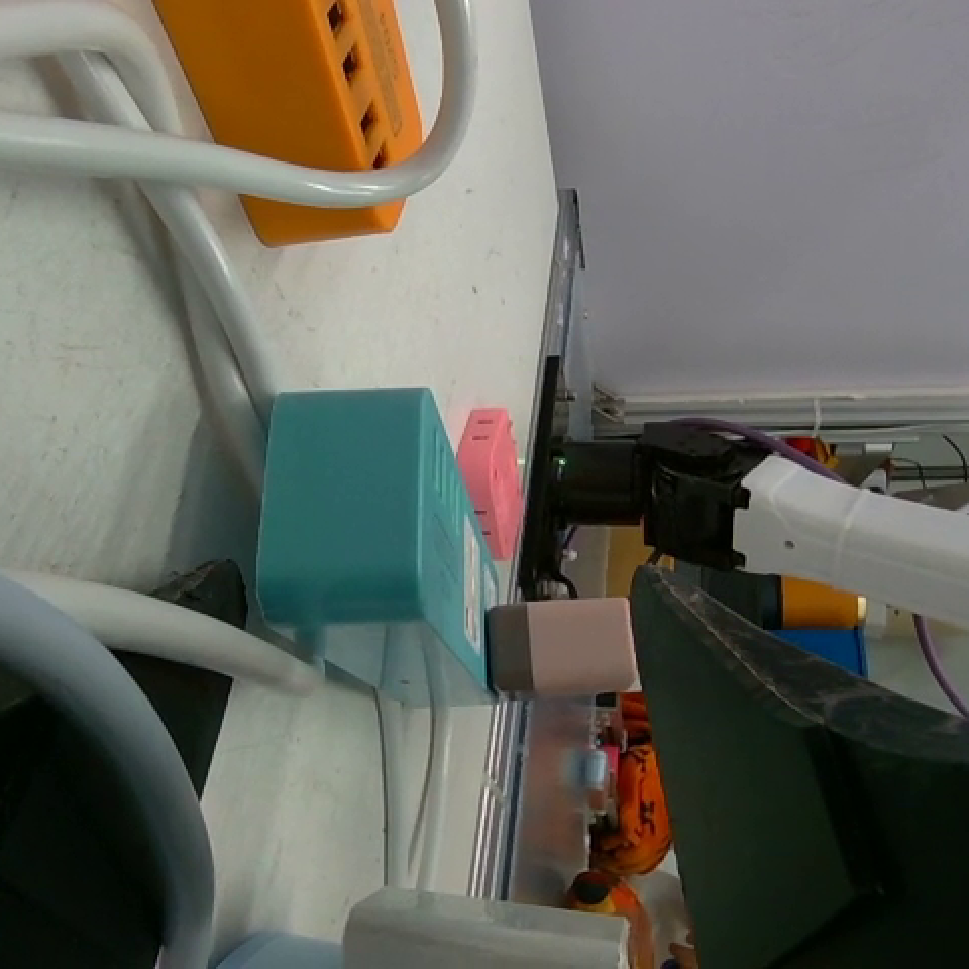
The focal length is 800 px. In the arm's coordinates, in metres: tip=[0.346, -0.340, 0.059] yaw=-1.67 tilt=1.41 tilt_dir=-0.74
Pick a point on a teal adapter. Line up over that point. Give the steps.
Teal adapter: pixel (378, 576)
Spot straight below the gripper: (431, 581)
Offset right in the image ≈ -0.011 m
Offset up in the image ≈ 0.002 m
Image right, in the arm's axes = (cos(yaw), sin(yaw)) = (cos(-1.67), sin(-1.67)) = (-0.099, -0.995)
Image up, in the arm's axes = (-sin(yaw), cos(yaw)) = (0.995, -0.099)
Move = offset right × image right + offset up × image up = -0.011 × (-0.099, -0.995) + 0.002 × (0.995, -0.099) = (0.003, 0.011) m
New position = tip + move = (0.346, -0.340) + (0.003, 0.011) = (0.349, -0.329) m
Distance to move = √(0.003² + 0.011²) = 0.011 m
Lined up before moving (within 0.02 m)? 0.011 < 0.02, so yes
